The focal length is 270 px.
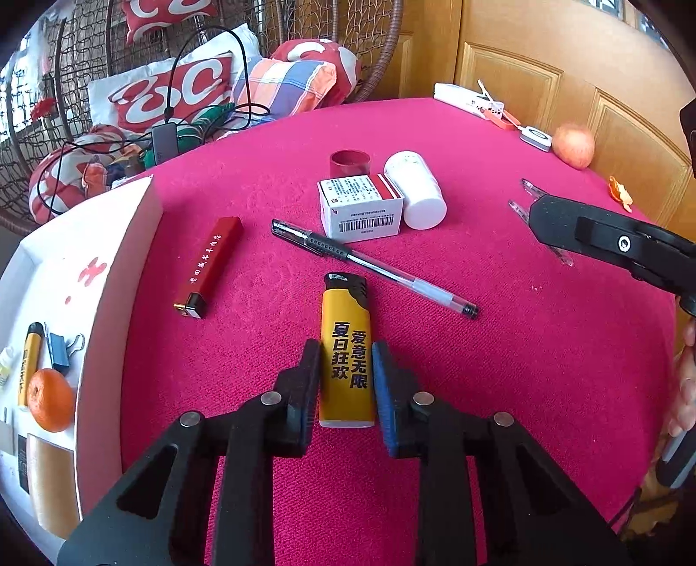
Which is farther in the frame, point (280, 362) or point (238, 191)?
point (238, 191)

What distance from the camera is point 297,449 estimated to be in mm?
66

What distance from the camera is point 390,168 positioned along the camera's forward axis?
0.190 meters

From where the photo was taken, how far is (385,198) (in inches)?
6.13

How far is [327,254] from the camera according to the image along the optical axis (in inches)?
6.67

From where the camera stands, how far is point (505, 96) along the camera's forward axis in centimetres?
39.2

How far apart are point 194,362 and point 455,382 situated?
0.445ft

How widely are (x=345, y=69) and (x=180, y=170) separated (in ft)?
1.036

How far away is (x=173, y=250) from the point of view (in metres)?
0.177

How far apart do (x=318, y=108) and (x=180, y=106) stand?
0.449m

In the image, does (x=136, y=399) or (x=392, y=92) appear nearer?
(x=136, y=399)

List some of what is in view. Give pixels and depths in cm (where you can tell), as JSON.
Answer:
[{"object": "black pen", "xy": [374, 266], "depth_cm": 15.9}, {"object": "tangerine", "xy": [50, 405]}, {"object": "white tray", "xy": [65, 279]}, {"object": "apple", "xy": [574, 146]}, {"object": "red tablecloth", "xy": [522, 348], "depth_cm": 12.7}, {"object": "yellow lighter", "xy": [346, 348], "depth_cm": 11.4}]

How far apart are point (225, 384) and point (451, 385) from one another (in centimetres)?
11.2

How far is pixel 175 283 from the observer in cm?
15.6

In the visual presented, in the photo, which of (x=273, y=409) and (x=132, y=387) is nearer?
(x=273, y=409)

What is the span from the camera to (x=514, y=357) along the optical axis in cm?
12.4

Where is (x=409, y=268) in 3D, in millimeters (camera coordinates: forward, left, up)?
(164, -40, 10)

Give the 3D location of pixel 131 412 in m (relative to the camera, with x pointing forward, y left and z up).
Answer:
(0.100, 0.118, -0.071)
